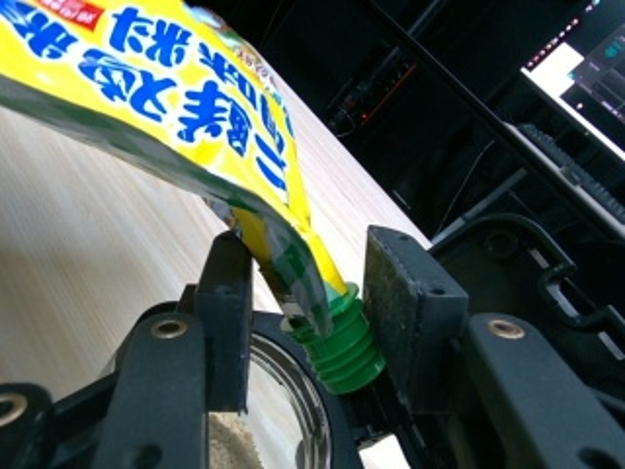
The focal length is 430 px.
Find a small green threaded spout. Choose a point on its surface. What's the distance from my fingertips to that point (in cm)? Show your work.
Where the fingertips would meet: pixel (306, 259), depth ≈ 11.2 cm
Small green threaded spout: pixel (346, 358), depth ≈ 9.3 cm
Ahead = object depth − fingertip depth = 9.3 − 11.2 = -1.9 cm
Right of the fingertips ≈ 0.7 cm
Down from the fingertips ≈ 2.1 cm
Straight-line distance = √(ahead² + right² + down²) = √((-1.9)² + 0.7² + 2.1²) = 2.9 cm
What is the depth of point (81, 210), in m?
0.249
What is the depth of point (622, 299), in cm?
92.7
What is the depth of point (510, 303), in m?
0.130
